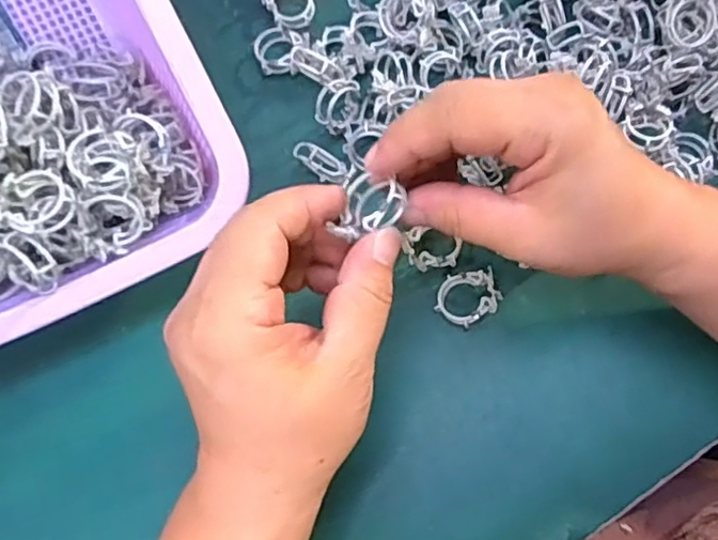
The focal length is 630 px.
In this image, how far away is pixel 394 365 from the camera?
0.314m

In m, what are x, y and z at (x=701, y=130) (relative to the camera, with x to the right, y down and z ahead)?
(0.186, -0.075, 0.317)

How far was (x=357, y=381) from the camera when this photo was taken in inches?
8.79

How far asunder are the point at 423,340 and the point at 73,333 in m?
0.177

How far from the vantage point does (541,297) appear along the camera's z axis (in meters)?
0.309

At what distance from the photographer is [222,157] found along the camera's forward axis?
0.289 m

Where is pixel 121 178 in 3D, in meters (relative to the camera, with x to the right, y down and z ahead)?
(-0.091, -0.036, 0.276)

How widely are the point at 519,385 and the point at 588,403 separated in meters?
0.034

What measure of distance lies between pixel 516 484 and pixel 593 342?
7.9 centimetres

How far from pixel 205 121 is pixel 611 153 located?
16.9cm

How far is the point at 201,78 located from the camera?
0.285m

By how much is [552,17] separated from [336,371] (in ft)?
0.768

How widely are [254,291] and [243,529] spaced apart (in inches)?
3.26

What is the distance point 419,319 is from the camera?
318 millimetres

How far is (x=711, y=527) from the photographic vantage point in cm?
21.5

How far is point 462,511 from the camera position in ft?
0.939

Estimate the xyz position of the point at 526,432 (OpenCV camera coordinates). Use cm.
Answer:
(8.1, 7.8, 29.0)

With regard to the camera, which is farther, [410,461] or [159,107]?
[159,107]

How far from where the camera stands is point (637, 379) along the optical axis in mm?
290
